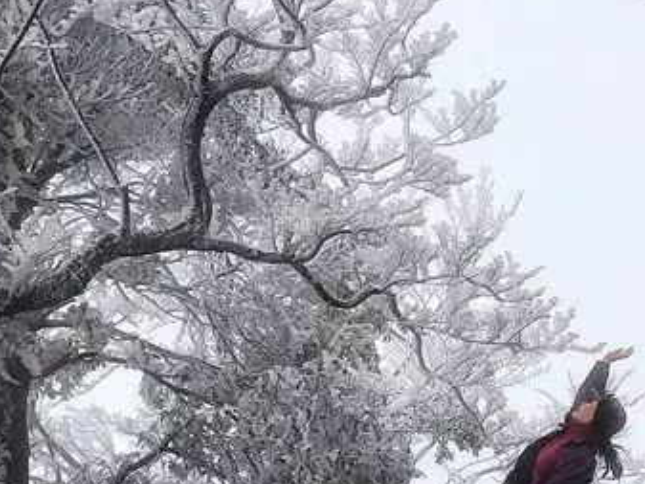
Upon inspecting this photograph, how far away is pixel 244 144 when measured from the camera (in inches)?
328

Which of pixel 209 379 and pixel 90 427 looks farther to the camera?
pixel 90 427

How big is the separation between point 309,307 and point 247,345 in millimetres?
589

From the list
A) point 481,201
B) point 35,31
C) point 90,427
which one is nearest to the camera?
point 35,31

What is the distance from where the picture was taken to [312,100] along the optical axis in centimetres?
784

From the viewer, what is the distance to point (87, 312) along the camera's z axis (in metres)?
7.45

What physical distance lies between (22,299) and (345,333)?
3.08m

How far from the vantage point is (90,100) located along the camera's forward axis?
306 inches

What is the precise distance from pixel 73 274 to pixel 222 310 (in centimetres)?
248

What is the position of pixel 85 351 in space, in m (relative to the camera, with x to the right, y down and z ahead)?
(-1.88, 0.86, 8.26)

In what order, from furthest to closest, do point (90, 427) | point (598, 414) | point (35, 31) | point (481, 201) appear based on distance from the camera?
point (90, 427)
point (481, 201)
point (598, 414)
point (35, 31)

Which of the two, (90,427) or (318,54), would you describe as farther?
(90,427)

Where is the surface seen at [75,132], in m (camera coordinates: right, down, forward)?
(-1.95, -0.86, 8.16)

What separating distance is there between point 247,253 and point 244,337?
6.69ft

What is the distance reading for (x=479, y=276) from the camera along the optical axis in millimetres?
8384

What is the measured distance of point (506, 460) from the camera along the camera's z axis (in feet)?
39.0

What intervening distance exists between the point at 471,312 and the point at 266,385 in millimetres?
2837

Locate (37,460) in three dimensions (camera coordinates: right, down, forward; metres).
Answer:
(-3.15, 2.40, 11.55)

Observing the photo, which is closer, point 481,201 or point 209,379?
point 209,379

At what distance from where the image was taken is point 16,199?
8.29 metres

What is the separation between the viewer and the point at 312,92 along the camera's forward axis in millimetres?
8099

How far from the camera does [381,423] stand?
318 inches

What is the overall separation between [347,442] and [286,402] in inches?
21.1
